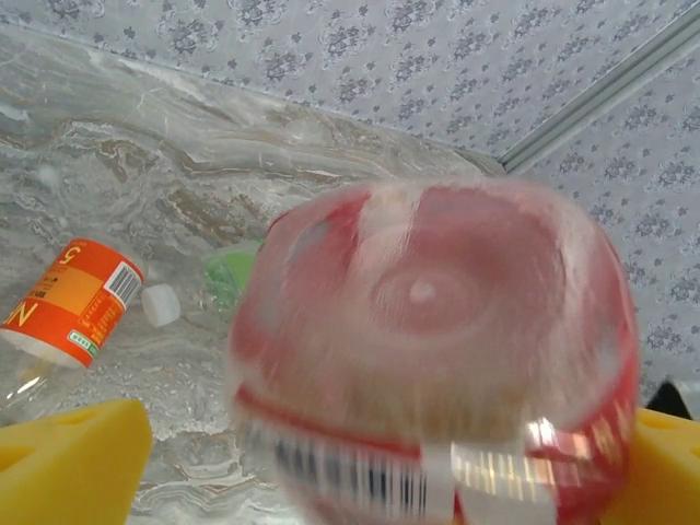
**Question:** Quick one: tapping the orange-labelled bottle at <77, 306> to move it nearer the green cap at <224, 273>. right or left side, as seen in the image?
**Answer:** left

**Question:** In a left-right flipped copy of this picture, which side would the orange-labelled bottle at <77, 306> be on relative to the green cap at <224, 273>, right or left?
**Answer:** right

